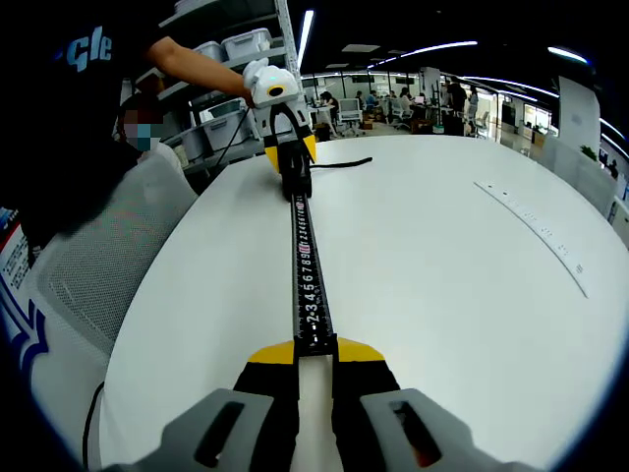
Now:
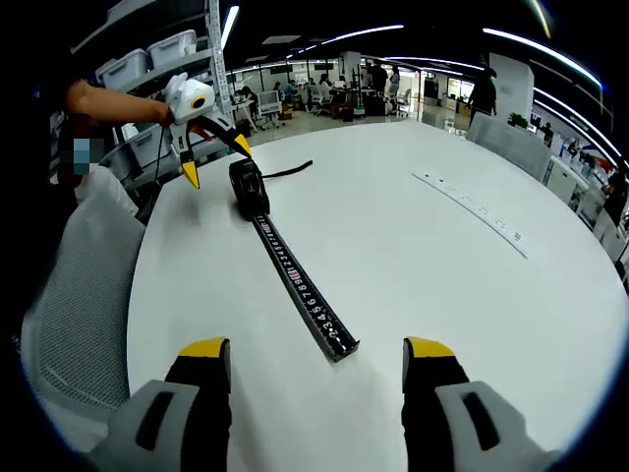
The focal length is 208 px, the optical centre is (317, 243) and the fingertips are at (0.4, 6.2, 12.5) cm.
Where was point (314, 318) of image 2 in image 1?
[300, 294]
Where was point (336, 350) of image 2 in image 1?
[305, 337]
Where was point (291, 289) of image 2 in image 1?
[294, 262]
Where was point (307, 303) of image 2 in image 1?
[302, 278]
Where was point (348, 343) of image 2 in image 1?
[323, 334]
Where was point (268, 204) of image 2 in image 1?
[310, 186]
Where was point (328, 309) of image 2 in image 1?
[322, 291]
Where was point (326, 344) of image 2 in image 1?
[298, 327]
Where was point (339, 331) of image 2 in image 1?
[321, 319]
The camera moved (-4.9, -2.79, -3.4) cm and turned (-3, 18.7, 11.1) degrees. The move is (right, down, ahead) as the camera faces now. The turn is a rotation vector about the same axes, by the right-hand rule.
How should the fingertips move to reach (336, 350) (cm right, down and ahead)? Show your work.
Match in image 1: (305, 337)
Lens distortion: small
Corrected for the turn = (305, 337) rotated by (3, -18.7, -11.1) degrees = (253, 337)
Parallax in x = 253 − 336 = -83 px
Pixels from centre = 253 − 317 = -64 px
Depth = (focal length × move right − pixels from centre × move ahead) / parallax = (208 × (-4.9) − (-64) × (-3.4)) / (-83) = (-1019.2 − 217.6) / (-83) = -1236.8 / (-83) = 14.9 cm
Right of the camera ≈ 1.5 cm
Down from the camera ≈ 8.5 cm
Offset = (right, down, depth) − fingertips = (1.5, 8.5, 14.9) − (0.4, 6.2, 12.5) = (1.1, 2.3, 2.4) cm
Would closing now pinch that exact spot? no
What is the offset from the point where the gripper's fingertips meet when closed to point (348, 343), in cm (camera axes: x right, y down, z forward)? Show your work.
Match in image 1: (323, 334)
Lens distortion: small
Corrected for the turn = (323, 334) rotated by (3, -18.7, -11.1) degrees = (271, 328)
Parallax in x = 271 − 348 = -77 px
Pixels from centre = 271 − 317 = -46 px
Depth = (focal length × move right − pixels from centre × move ahead) / parallax = (208 × (-4.9) − (-46) × (-3.4)) / (-77) = (-1019.2 − 156.4) / (-77) = -1175.6 / (-77) = 15.3 cm
Right of the camera ≈ 2.4 cm
Down from the camera ≈ 8.1 cm
Offset = (right, down, depth) − fingertips = (2.4, 8.1, 15.3) − (0.4, 6.2, 12.5) = (2.0, 1.9, 2.8) cm
Would closing now pinch that exact spot? no
